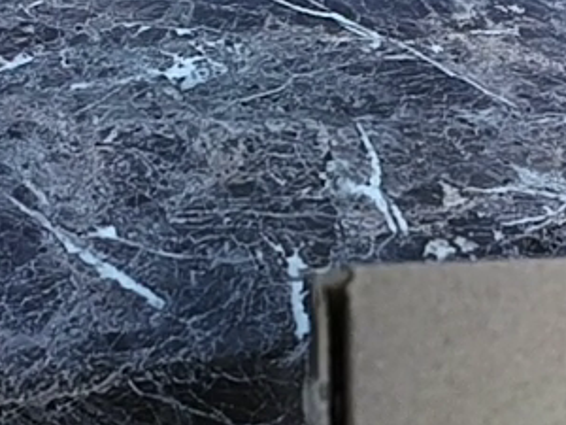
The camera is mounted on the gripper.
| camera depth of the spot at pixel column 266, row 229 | 11 inches |
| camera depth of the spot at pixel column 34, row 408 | 8 inches |
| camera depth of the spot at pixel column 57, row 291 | 9 inches |
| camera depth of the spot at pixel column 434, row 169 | 12 inches |
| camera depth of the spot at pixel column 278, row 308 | 10 inches |
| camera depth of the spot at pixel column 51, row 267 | 10 inches |
